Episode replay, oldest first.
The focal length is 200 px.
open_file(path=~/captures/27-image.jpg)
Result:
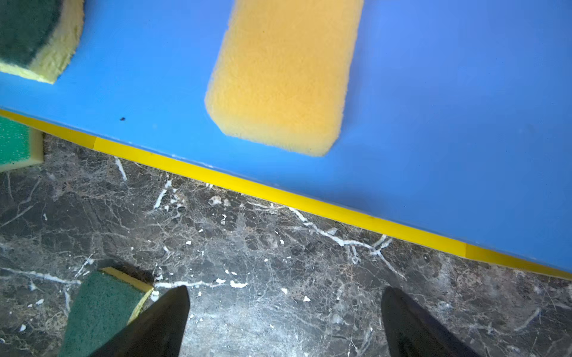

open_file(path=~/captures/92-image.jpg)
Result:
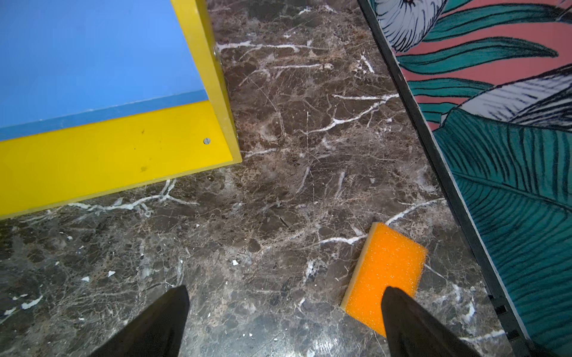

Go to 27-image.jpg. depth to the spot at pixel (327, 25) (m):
0.11
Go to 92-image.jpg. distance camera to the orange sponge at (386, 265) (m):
0.25
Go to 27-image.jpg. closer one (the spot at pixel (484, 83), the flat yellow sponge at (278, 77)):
flat yellow sponge at (278, 77)
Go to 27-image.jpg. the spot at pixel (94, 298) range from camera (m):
0.22
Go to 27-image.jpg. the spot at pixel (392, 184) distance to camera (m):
0.12
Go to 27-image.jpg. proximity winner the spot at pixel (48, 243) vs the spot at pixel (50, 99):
spot at pixel (50, 99)
